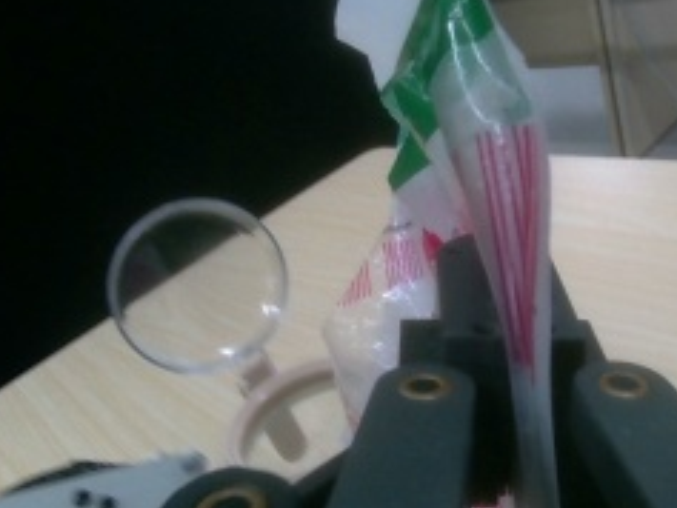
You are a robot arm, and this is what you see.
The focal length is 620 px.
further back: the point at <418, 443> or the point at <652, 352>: The point at <652, 352>
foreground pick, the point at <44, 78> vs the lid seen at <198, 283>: The lid seen at <198, 283>
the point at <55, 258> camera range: 1.12m
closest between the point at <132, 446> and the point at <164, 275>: The point at <164, 275>
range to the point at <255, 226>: 0.30m
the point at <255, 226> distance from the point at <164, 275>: 0.05m
